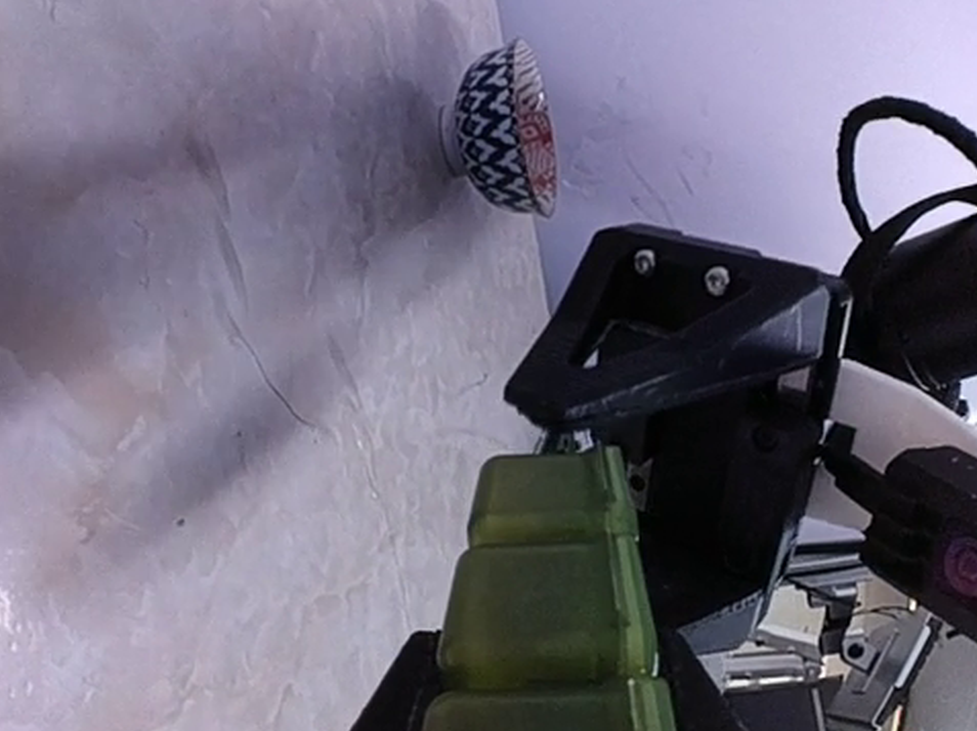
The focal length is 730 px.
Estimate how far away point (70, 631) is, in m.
0.13
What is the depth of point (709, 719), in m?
0.07
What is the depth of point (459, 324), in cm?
43.5
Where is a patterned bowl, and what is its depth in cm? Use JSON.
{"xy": [508, 127], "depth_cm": 39.7}
